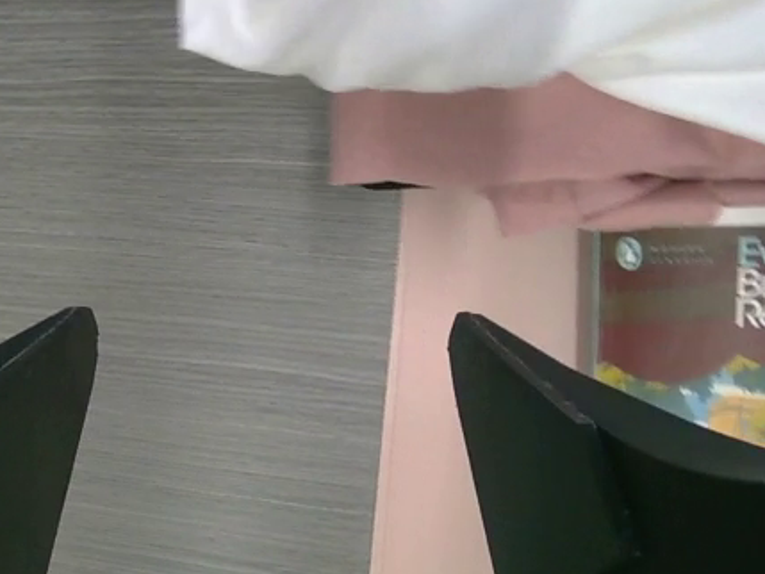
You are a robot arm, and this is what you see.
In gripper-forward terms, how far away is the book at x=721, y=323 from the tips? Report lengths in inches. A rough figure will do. 2
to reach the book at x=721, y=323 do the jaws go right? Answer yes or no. yes
